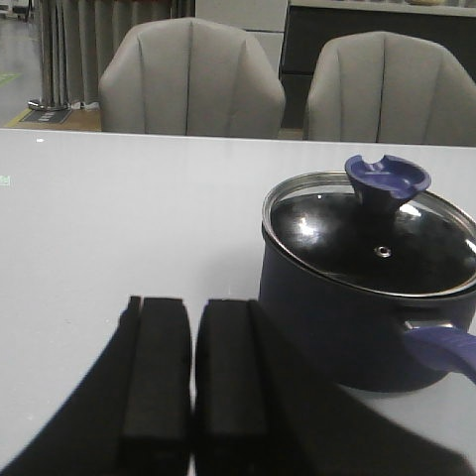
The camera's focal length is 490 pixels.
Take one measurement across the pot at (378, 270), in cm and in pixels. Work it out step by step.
Physical size ~ 17.3 cm
Opposite edges: (387, 156), (387, 391)
Apparent size = 391 - 156 = 235 px
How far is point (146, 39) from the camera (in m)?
1.268
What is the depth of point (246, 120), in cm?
128.3
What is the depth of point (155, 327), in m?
0.100
